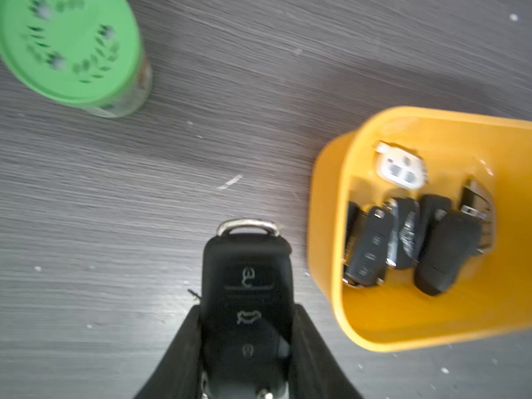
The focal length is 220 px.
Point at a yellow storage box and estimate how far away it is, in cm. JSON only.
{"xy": [500, 298], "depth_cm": 21.6}
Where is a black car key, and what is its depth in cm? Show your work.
Location: (367, 248)
Edge pixels: (361, 286), (373, 207)
Size in pixels = sqrt((373 - 361)^2 + (286 - 207)^2) = 80 px
Actual size: about 6.2 cm
Depth = focal length * actual size / size in pixels = 220 * 6.2 / 80 = 17.1 cm
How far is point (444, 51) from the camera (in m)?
0.230
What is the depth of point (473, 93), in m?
0.242
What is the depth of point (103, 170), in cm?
17.4
